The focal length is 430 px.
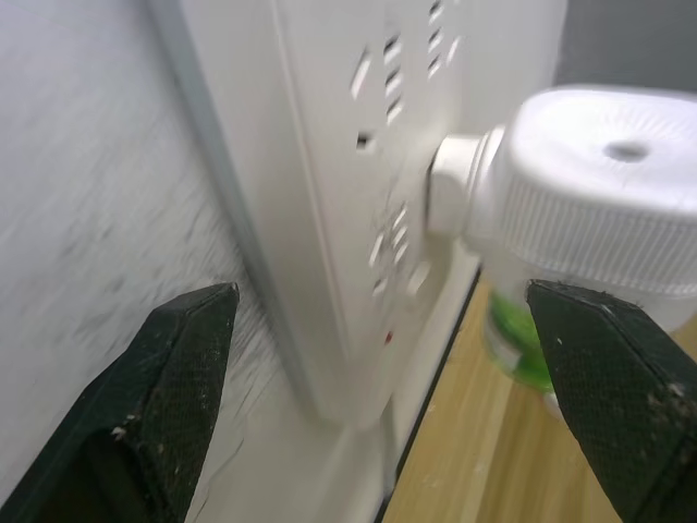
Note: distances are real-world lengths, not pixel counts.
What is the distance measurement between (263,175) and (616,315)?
0.228 ft

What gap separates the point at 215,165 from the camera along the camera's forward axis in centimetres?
9.0

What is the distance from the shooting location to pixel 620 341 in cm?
6.8

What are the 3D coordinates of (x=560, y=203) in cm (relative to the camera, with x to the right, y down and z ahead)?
(4.5, -1.2, 9.0)

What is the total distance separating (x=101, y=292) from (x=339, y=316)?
0.176ft

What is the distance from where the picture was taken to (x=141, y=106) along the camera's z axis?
0.076m

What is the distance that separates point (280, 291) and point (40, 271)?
0.169 feet

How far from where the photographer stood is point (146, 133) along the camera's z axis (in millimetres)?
78

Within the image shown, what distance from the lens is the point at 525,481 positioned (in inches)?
10.88

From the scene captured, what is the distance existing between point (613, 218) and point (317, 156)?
61 millimetres

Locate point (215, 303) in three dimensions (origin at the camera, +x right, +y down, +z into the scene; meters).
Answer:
(-0.025, 0.008, 0.082)

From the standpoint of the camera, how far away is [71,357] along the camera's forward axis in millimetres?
79

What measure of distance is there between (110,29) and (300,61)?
0.031 metres

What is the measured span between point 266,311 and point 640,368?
0.084 meters

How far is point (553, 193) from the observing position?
0.296 ft

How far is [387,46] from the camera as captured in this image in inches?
3.62

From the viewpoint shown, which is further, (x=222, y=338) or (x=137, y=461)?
(x=222, y=338)

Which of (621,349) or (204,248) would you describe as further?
(204,248)

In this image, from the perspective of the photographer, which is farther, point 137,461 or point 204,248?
point 204,248

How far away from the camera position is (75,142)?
0.070 m

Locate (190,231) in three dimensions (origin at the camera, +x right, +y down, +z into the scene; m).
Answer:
(-0.033, -0.006, 0.091)
